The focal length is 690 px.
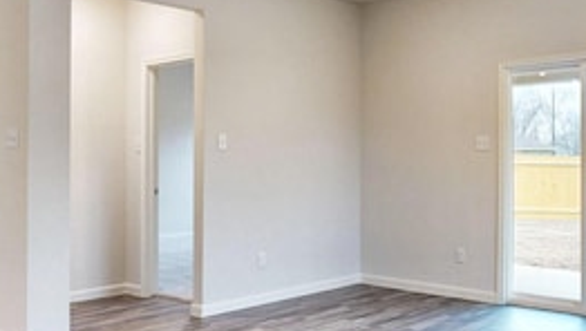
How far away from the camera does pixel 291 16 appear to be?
6069 mm

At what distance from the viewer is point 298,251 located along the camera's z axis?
6.12 meters

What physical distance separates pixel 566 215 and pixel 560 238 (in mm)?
202

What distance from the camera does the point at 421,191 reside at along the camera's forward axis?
616 cm

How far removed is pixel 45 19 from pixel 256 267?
246cm

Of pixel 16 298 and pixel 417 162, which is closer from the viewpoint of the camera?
pixel 16 298

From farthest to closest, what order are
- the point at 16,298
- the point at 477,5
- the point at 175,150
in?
1. the point at 175,150
2. the point at 477,5
3. the point at 16,298

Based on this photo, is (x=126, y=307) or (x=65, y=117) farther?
(x=126, y=307)

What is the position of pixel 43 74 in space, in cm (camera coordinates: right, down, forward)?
(-153, -57, 457)

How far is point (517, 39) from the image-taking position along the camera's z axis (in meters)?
5.45

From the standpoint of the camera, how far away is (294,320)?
5.15 metres

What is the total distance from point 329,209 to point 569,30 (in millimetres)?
2649

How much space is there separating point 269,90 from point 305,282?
5.65 ft

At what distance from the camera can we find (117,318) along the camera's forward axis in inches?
214

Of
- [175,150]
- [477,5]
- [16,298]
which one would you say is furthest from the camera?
[175,150]

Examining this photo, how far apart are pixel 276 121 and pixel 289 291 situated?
1.47 metres

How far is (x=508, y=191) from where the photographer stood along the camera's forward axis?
5.58 m

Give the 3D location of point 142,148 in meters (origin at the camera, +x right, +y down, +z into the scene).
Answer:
(-1.31, -0.15, 6.40)

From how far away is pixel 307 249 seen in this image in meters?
6.19

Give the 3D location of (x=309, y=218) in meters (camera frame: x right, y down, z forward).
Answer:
(0.18, 0.47, 6.22)

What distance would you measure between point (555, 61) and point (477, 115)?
84cm

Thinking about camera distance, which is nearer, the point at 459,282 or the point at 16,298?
the point at 16,298

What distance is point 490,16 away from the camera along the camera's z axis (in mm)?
5634
